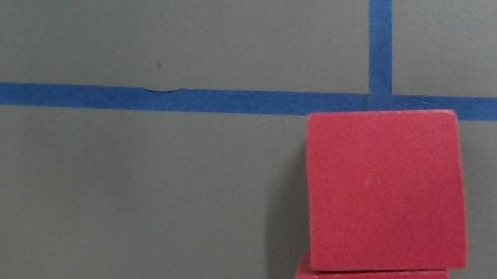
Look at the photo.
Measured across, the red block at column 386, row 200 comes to 5.0 cm.
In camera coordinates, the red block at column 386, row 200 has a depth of 16.8 cm.
